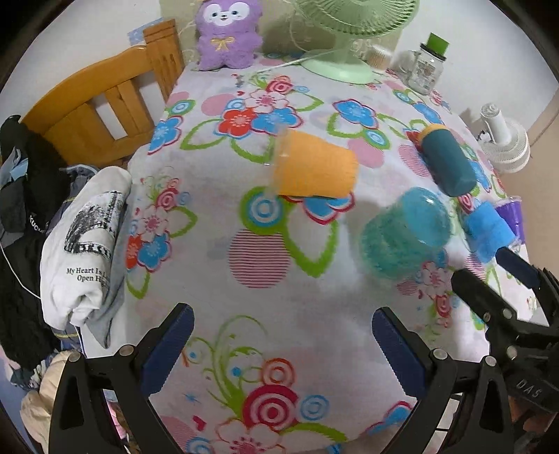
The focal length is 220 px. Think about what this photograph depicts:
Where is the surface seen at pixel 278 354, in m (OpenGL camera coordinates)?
(-0.003, -0.098, -0.170)

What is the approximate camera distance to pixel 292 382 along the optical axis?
0.16m

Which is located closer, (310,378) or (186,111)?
(310,378)

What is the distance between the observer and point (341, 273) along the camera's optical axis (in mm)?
199

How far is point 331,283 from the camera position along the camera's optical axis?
0.641ft

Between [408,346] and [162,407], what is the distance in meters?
0.22

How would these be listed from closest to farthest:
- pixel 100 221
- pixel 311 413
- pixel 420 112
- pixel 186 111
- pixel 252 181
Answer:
1. pixel 311 413
2. pixel 252 181
3. pixel 186 111
4. pixel 100 221
5. pixel 420 112

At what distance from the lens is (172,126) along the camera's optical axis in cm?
26.1

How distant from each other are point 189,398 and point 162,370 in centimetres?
12.3

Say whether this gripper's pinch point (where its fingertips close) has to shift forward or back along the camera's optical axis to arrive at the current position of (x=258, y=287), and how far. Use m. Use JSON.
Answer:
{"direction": "forward", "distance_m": 0.060}

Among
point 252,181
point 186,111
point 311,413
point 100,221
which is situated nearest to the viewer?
point 311,413

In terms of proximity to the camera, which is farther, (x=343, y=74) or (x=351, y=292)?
(x=343, y=74)

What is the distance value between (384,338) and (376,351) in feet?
0.35

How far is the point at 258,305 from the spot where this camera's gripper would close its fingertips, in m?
0.06

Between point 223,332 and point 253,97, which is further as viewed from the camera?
point 253,97

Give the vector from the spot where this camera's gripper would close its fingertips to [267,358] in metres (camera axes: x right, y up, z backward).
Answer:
(-0.012, -0.066, -0.038)

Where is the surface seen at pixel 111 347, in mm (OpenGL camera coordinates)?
(-331, -203, -283)

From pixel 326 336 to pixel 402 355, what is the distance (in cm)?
11.1

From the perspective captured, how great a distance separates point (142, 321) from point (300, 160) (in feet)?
0.69

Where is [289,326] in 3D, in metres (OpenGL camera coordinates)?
(0.007, -0.074, -0.180)

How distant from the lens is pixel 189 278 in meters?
0.19

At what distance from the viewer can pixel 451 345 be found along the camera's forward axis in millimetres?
173

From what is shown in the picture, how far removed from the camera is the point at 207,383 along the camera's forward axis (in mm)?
155

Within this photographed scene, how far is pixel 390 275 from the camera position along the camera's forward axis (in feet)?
0.59

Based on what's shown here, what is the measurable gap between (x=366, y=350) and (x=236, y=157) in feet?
0.84

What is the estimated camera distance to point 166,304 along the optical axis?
0.18m

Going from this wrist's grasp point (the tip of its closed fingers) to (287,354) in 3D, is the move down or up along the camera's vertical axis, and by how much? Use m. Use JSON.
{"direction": "down", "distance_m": 0.063}
